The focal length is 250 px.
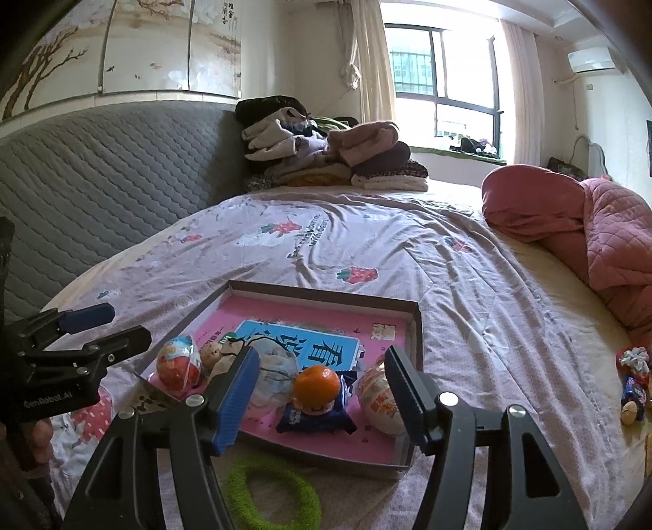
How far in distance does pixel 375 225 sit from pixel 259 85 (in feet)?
6.67

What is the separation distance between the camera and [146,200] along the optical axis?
2.418 feet

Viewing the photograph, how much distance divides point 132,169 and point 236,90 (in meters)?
1.29

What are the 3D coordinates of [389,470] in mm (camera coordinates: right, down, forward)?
(49, 137, 144)

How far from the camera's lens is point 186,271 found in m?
0.49

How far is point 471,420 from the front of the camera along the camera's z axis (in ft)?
0.20

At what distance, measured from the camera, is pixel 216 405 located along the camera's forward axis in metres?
0.07

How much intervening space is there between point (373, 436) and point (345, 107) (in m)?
2.90

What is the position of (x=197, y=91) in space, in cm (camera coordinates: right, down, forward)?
(-77.4, -118.5, 103.6)

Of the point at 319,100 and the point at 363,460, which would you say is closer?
the point at 363,460

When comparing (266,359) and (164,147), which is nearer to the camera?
(266,359)

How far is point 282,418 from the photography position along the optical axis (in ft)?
0.64

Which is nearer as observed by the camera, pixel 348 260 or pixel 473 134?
pixel 348 260

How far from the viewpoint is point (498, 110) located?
2.09m

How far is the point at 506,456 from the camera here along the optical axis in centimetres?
4.7

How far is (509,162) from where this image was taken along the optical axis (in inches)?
78.36

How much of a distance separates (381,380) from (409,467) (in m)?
0.08

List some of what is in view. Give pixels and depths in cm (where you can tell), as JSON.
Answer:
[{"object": "pale egg-shaped packet", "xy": [381, 402], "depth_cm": 17.8}, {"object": "shallow cardboard tray", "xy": [326, 296], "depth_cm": 36.3}, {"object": "blue snack packet", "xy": [316, 420], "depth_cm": 18.8}, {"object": "green fuzzy ring", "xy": [273, 493]}, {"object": "drawstring mesh bag", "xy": [271, 367]}, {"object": "tangerine", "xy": [317, 383], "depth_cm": 19.0}]
